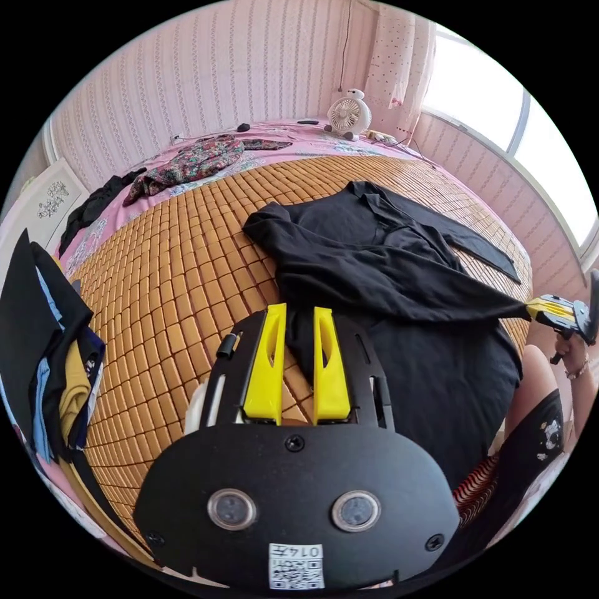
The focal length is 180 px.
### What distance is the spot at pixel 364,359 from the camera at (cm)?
It's about 8.2 cm away.

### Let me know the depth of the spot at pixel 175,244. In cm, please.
Roughly 29.8 cm from the viewpoint.

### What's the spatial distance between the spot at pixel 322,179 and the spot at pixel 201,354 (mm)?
The distance is about 516 mm.

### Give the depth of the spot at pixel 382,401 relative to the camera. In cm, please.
About 6.4 cm.

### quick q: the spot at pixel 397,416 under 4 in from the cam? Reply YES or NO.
NO

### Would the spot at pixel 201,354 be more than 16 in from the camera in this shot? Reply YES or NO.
NO

